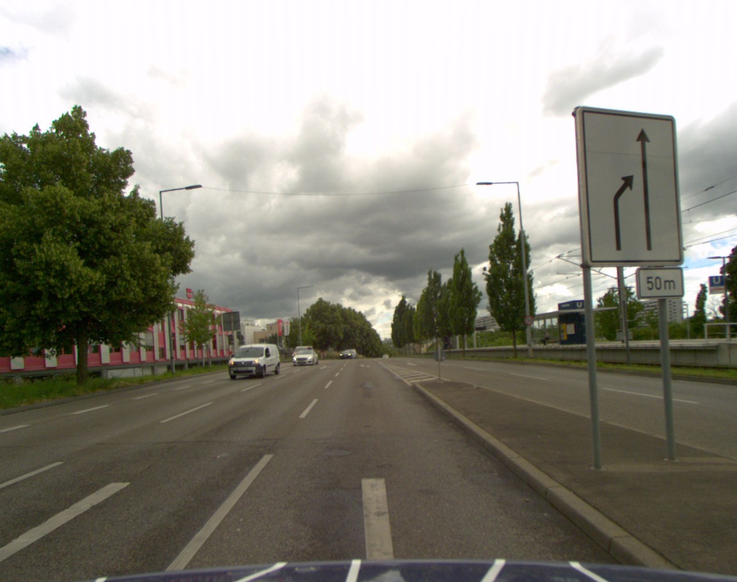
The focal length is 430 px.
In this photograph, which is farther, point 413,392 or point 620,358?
point 620,358

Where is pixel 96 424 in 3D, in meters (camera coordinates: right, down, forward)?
(-6.24, 3.06, 9.26)

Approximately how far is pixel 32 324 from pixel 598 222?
1880cm

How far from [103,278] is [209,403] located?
25.4 ft

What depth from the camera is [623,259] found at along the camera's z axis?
4.45 m

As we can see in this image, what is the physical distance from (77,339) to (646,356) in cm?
2969

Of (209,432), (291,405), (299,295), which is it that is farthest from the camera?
(299,295)

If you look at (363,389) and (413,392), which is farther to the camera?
(363,389)

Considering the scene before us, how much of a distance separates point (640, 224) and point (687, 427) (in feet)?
15.6

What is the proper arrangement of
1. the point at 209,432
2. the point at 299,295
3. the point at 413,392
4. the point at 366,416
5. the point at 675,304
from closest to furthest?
the point at 675,304 < the point at 209,432 < the point at 366,416 < the point at 413,392 < the point at 299,295

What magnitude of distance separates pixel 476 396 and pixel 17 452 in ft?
31.8

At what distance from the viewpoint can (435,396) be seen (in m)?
10.8

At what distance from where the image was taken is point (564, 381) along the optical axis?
14.5m

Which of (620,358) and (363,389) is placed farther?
(620,358)

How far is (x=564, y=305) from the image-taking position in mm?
35990

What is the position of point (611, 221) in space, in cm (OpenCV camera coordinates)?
(243, -67, 446)

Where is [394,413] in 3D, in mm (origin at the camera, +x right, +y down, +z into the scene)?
(582, 2772, 9266)

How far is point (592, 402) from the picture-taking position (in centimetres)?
1014

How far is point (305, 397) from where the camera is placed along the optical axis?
12.9 metres

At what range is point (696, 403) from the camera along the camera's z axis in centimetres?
943

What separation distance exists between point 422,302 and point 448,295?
11.6 meters

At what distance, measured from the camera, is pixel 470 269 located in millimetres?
39687

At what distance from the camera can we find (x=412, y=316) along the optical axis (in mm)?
67236
